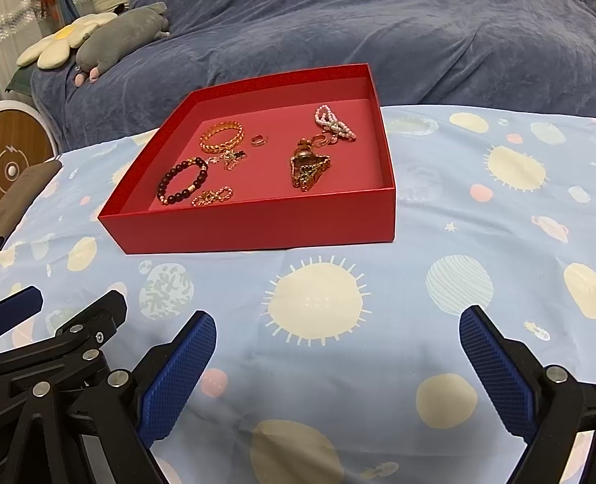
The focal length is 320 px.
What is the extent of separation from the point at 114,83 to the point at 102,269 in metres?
0.898

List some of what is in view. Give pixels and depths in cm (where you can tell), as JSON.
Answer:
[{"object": "pearl strand", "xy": [334, 124]}, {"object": "dark bead bracelet", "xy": [183, 179]}, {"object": "red tray", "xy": [257, 228], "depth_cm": 22.0}, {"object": "gold chain bangle", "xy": [221, 134]}, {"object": "cloth", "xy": [565, 220], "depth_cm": 19.4}]

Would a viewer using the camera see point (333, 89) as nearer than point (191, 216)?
No

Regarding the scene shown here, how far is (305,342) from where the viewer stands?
18.6 centimetres

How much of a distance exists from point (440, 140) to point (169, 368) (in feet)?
1.015

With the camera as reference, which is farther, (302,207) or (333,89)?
(333,89)

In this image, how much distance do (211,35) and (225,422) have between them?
42.67 inches

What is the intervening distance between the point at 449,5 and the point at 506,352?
3.519 feet

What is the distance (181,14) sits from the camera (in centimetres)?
106.4

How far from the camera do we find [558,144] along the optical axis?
0.255m

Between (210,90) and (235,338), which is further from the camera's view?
(210,90)

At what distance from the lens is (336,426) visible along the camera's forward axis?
0.491 feet

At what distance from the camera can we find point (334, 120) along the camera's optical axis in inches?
12.52

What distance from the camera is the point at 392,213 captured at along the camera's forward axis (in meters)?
0.196

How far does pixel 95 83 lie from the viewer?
865 millimetres

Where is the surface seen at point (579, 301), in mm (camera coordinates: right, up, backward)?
(189, -46, -149)

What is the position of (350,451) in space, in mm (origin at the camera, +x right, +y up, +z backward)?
(24, -111, -138)

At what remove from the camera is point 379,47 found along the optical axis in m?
0.638
